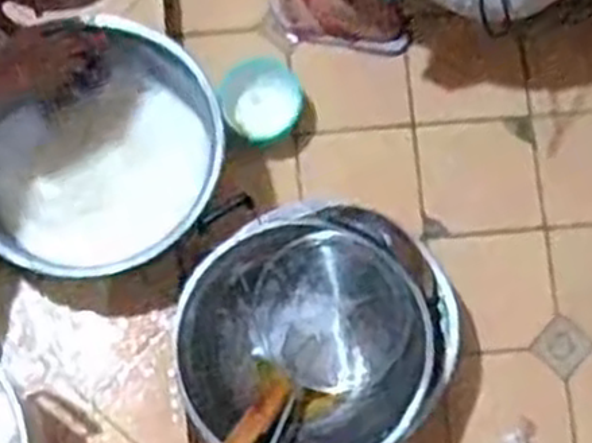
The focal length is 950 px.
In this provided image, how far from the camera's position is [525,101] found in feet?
5.599

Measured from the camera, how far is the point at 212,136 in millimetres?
1462

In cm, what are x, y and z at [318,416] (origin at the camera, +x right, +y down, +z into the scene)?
(3.5, 29.6, 140.2)

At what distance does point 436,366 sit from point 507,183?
44.0 centimetres

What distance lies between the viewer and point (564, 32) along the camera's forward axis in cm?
171.9

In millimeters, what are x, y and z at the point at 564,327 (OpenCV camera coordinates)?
(449, 180, 1564)

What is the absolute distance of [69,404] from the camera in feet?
4.664

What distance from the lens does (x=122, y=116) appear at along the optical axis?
153.5cm

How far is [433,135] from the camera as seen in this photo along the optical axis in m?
1.691

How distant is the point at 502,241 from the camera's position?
1608 millimetres

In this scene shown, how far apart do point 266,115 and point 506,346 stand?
0.569m

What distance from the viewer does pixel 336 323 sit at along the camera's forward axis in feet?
4.672

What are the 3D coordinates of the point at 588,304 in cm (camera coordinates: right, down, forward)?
(49.1, 14.3, 157.4)

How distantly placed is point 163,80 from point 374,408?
603 mm

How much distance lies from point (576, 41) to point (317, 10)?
464mm

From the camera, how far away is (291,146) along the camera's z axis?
1.682 meters
